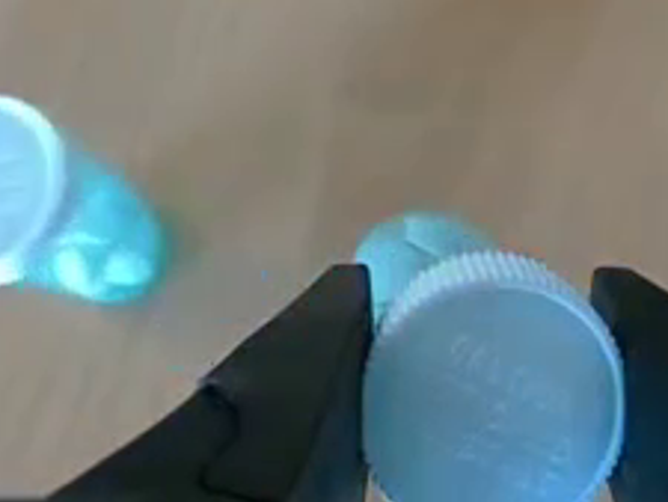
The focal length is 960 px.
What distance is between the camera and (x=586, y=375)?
0.087 meters

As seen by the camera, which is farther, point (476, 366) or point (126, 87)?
point (126, 87)

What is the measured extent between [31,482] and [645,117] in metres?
0.139

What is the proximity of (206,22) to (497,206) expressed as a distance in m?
0.073

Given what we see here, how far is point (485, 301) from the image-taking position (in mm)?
87

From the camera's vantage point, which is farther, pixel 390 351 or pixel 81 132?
pixel 81 132

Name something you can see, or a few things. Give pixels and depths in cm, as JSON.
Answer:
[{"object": "shelf", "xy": [345, 51], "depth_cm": 19.9}, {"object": "medicine bottle", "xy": [479, 393], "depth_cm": 8.7}]

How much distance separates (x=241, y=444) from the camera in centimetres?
6.8

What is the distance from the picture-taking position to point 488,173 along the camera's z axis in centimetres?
19.1

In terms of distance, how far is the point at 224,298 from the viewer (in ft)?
0.638

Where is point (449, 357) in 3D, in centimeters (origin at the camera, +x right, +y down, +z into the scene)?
(1.1, 0.9, 8.7)

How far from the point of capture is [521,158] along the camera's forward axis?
191mm

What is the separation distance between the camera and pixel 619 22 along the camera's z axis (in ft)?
0.632

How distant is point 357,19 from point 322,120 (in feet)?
0.076

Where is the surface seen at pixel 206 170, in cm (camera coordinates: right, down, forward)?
(-2.6, -1.7, 19.9)

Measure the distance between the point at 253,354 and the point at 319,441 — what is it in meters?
0.015

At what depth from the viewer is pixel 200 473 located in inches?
2.52

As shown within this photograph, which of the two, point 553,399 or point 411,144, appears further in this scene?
point 411,144
